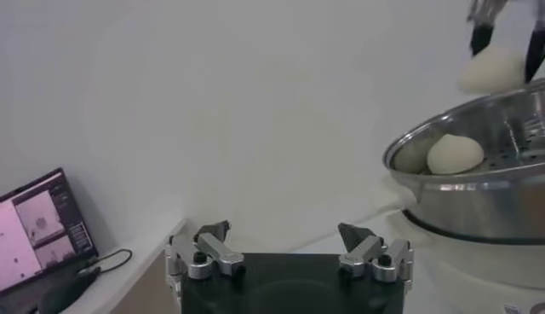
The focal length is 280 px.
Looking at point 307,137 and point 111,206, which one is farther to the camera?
point 111,206

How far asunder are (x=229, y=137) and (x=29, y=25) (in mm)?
577

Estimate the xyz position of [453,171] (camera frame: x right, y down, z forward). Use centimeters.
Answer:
(26.4, 1.9, 40.8)

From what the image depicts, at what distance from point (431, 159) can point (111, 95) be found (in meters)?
0.737

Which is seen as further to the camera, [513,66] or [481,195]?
[513,66]

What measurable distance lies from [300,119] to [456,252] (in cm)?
44.4

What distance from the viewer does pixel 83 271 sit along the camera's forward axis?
56.9cm

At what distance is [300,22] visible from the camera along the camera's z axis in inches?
25.32

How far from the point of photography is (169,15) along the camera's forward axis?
26.30 inches

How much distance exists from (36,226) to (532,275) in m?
0.982

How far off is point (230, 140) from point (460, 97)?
1.784ft

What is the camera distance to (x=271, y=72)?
0.670 m

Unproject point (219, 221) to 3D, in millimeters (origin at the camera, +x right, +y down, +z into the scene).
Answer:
(-145, 167, 742)

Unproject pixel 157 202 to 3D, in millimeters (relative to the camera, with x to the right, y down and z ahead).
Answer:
(-313, 118, 748)

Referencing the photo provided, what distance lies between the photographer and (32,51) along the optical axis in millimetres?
708

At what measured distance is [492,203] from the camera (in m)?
0.249

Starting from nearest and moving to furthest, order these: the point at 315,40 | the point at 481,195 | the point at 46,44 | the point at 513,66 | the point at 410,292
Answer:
the point at 481,195, the point at 513,66, the point at 410,292, the point at 315,40, the point at 46,44

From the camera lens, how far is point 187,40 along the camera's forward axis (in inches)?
26.55

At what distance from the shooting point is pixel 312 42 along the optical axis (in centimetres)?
64.9

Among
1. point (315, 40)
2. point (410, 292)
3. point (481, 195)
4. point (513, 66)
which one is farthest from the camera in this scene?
point (315, 40)

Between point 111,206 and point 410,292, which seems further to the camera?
point 111,206

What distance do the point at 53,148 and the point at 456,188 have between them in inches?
35.74

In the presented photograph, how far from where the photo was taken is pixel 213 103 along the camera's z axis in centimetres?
69.4
